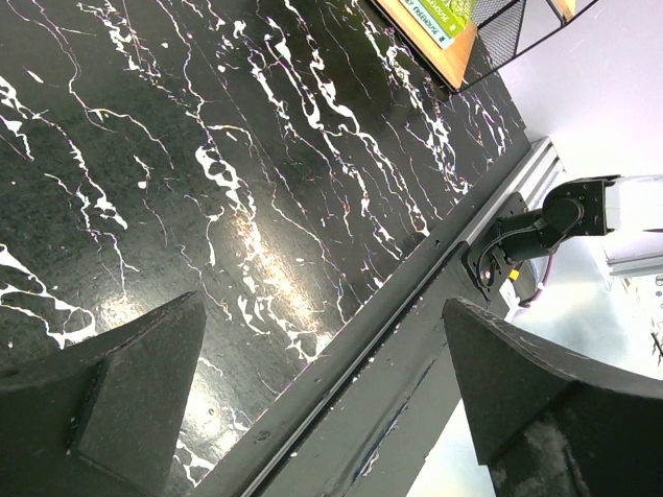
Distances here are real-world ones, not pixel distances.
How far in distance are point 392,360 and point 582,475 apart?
34.5cm

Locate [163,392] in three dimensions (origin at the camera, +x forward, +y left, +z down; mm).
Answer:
(110, 46, 39)

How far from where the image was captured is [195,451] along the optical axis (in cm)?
28.3

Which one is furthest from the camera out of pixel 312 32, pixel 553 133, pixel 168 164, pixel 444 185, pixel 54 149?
pixel 553 133

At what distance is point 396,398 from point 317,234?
0.585 ft

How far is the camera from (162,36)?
0.337m

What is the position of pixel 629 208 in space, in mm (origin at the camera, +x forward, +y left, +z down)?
(427, -316, -43)

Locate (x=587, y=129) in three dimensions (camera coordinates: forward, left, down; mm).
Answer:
(714, -453, -210)

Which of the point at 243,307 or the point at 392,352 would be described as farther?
the point at 392,352

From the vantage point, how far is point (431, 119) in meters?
0.543

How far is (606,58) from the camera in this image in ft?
2.109

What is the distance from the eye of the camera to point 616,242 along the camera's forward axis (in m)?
0.783

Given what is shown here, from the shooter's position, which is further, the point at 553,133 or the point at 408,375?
the point at 553,133

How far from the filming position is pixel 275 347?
33.6cm

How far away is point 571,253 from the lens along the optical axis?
706 millimetres

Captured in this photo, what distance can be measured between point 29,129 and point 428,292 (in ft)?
1.271

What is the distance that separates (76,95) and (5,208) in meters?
0.094

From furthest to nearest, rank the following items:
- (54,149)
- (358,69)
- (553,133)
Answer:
(553,133), (358,69), (54,149)

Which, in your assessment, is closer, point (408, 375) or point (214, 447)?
point (214, 447)

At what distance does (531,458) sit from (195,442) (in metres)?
0.259

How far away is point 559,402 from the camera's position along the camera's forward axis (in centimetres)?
7.6

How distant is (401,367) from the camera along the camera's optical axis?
16.23 inches

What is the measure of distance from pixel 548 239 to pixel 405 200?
18.2cm
